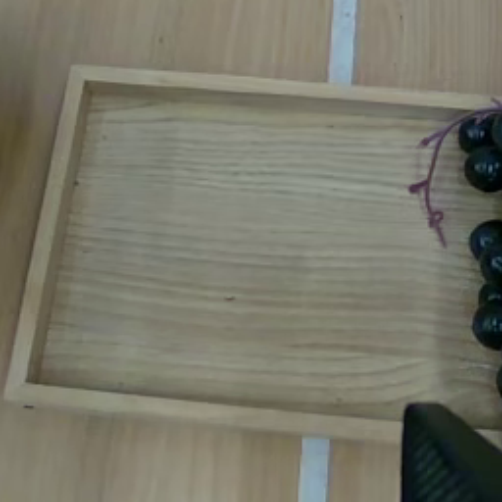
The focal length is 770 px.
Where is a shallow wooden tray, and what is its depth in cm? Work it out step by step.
Location: (242, 269)
Opposite edges: (253, 429), (280, 81)
Apparent size = √((280 − 253)² + (429 − 81)²) = 349 px
Actual size ≈ 15.8 cm
Depth = focal length × actual size / apparent size = 770 × 15.8 / 349 = 34.9 cm
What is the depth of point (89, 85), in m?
0.37
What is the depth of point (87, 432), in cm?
33.8
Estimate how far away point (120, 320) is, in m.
0.34
